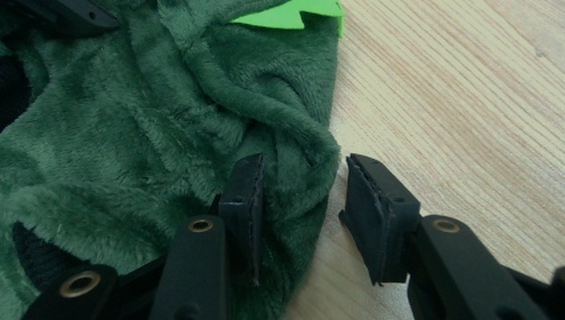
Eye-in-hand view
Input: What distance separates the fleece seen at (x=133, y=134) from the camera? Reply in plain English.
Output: The camera is 0.095 m from the fleece seen at (x=133, y=134).
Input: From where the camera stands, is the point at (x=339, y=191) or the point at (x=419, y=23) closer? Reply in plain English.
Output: I'd say the point at (x=339, y=191).
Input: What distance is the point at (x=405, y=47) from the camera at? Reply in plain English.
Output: Around 0.126 m.
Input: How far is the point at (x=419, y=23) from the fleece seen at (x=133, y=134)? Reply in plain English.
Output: Around 0.126 m.
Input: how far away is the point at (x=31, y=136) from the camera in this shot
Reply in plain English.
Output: The point at (x=31, y=136) sits about 0.092 m away.
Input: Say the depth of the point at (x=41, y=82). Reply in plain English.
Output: It's 0.100 m away.
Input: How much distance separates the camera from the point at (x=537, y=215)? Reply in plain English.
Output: Around 0.106 m.
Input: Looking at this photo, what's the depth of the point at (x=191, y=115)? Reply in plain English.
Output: About 0.098 m.
